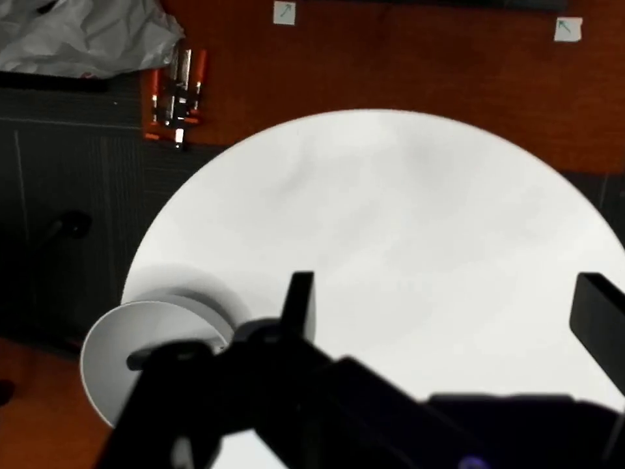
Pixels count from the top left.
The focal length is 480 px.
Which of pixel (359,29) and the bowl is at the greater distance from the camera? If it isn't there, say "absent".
pixel (359,29)
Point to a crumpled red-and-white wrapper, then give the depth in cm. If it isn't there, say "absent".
absent
